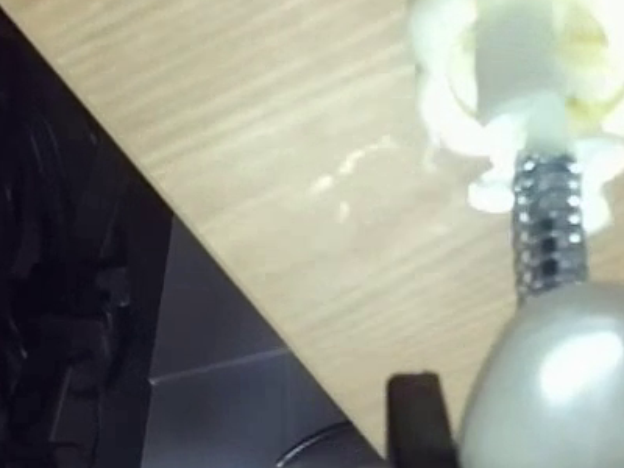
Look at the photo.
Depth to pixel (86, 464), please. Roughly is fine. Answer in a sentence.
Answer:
Its depth is about 432 mm.
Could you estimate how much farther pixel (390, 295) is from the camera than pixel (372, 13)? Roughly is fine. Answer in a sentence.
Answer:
Pixel (390, 295) sits 61 mm further back.
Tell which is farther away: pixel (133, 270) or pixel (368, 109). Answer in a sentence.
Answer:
I think pixel (133, 270).
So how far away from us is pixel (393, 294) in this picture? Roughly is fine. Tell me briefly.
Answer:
Looks like 369 mm.
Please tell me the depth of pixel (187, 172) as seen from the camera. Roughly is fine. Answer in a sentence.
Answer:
It's 337 mm away.
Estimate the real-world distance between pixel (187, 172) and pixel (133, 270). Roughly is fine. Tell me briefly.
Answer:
Close to 212 mm.
